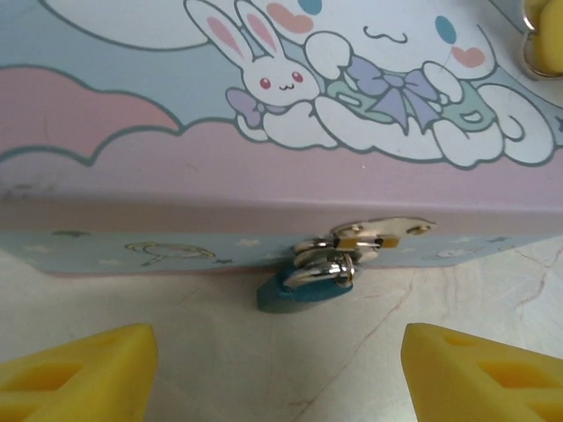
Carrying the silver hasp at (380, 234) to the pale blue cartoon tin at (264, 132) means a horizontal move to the left in the frame.
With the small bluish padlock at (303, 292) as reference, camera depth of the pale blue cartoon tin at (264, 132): closer.
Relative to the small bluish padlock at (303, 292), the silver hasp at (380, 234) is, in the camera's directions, 1.4 centimetres right, 1.7 centimetres up and 2.1 centimetres back.
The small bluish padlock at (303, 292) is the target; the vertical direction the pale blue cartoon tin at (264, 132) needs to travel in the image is down.
